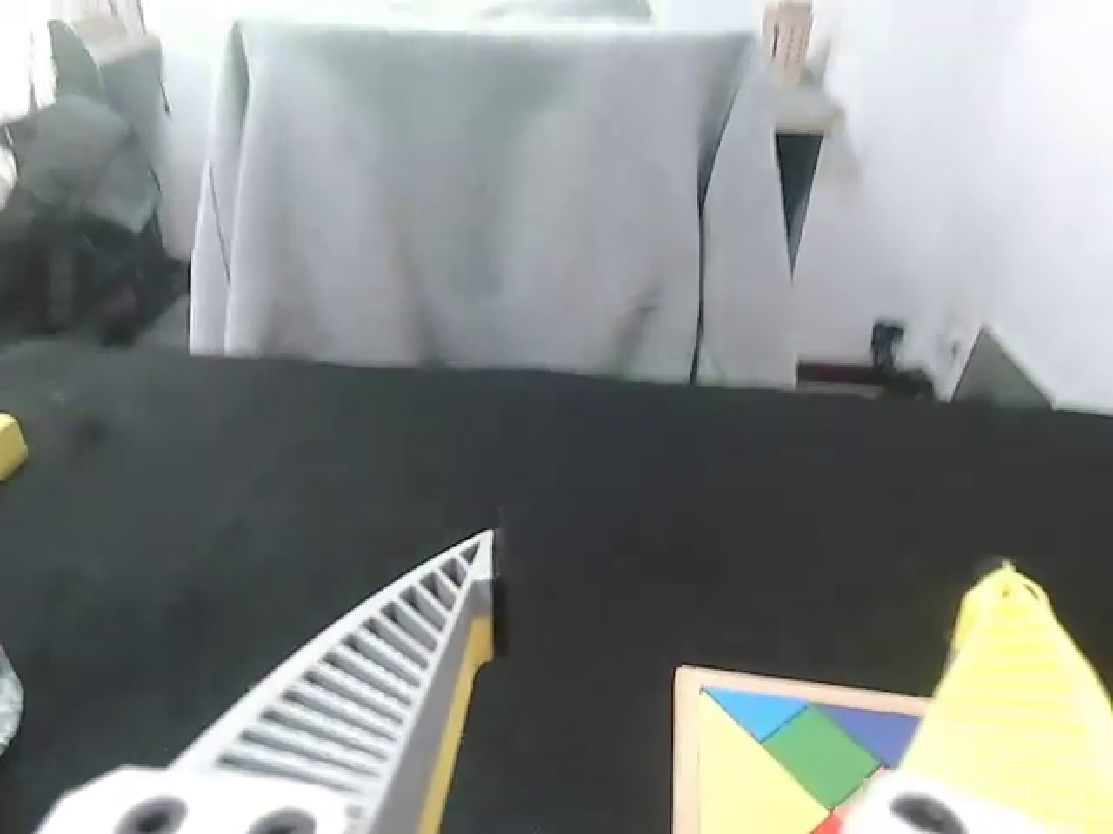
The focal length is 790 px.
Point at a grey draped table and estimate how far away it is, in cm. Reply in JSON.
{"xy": [468, 190], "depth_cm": 67.2}
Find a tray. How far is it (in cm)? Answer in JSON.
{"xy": [686, 744], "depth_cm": 34.6}
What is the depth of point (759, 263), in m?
0.669
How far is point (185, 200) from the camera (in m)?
1.995
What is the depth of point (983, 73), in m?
1.625
